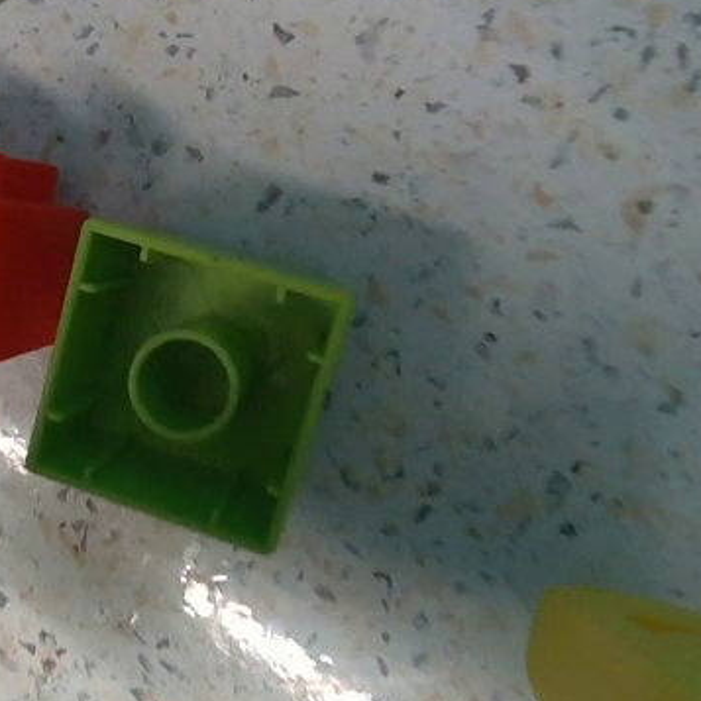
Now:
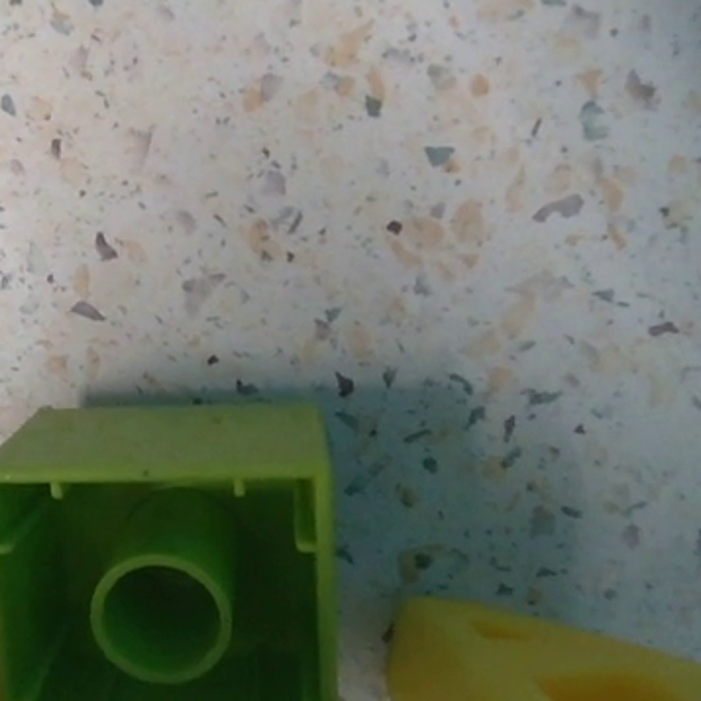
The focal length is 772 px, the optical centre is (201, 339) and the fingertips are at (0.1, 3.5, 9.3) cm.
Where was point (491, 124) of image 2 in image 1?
out of view
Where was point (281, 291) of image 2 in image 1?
[439, 13]
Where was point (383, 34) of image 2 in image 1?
out of view
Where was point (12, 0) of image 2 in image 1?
out of view
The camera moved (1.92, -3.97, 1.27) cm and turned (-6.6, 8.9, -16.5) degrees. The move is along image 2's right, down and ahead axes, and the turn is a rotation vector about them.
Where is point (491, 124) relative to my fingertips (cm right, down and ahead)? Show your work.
Same point in image 1: out of view, so can't triangulate
Depth by eye ≈ 8.0 cm
Right of the camera = (x - centre x) × depth / focal length = (491 - 201) × 8.0 / 772 = 3.0 cm
Down from the camera = (y - centre y) × depth / focal length = (124 - 339) × 8.0 / 772 = -2.2 cm
Offset = (right, down, depth) - fingertips = (3.0, -2.2, 8.0) - (0.1, 3.5, 9.3) = (2.9, -5.7, -1.3) cm
Between the fingers? no
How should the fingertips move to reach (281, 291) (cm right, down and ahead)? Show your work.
Same point in image 1: (439, 13)
Lens distortion: small
Corrected for the turn = (439, 13) rotated by (6.6, -8.9, 16.5) degrees = (417, -12)
Disparity in y = -12 - 291 = -303 px
Pixels from centre = -12 - 339 = -351 px
Depth = (focal length × move down - pixels from centre × move ahead) / disparity = (772 × (-3.97) - (-351) × 1.27) / (-303) = (-3064.84 - (-445.77)) / (-303) = -2619.07 / (-303) = 8.6 cm
Right of the camera = (x - centre x) × depth / focal length = (281 - 201) × 8.6 / 772 = 0.9 cm
Down from the camera = (y - centre y) × depth / focal length = (291 - 339) × 8.6 / 772 = -0.5 cm
Offset = (right, down, depth) - fingertips = (0.9, -0.5, 8.6) - (0.1, 3.5, 9.3) = (0.8, -4.0, -0.7) cm
Between the fingers? no
